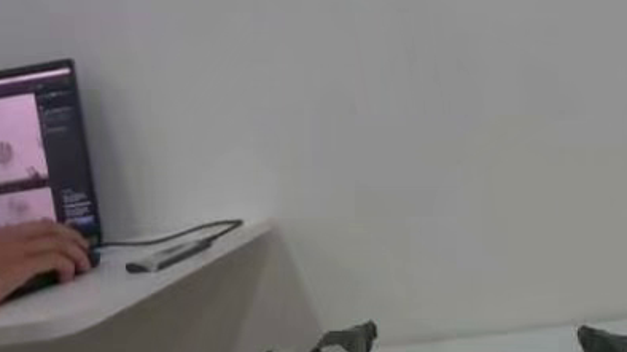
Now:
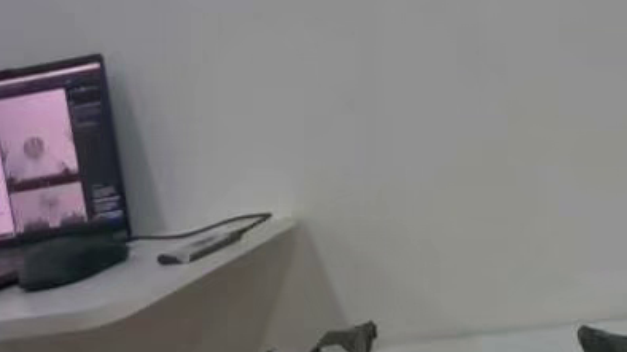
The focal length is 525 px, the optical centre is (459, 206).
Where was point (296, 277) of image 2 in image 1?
[269, 283]
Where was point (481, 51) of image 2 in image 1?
[451, 62]
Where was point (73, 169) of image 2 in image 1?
[43, 174]
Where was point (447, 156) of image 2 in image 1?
[418, 164]
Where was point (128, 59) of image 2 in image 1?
[101, 60]
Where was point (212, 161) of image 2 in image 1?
[184, 167]
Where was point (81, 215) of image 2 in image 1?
[51, 221]
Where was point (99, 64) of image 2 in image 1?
[70, 69]
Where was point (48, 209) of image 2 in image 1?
[17, 214]
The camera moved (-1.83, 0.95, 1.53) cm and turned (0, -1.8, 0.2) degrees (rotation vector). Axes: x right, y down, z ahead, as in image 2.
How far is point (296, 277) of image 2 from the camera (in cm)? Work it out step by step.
In image 1: (269, 283)
Lens distortion: small
With the camera's turn undone = (269, 283) rotated by (0, 1.8, -0.2) degrees = (288, 283)
Disparity in x = 288 - 296 = -8 px, too small to triangulate
Depth ≈ 75.4 cm
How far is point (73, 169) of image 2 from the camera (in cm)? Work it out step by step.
In image 1: (43, 174)
Lens distortion: small
With the camera's turn undone = (43, 174) rotated by (0, 1.8, -0.2) degrees = (69, 176)
Disparity in y = 176 - 169 = 7 px, too small to triangulate
Depth ≈ 71.3 cm
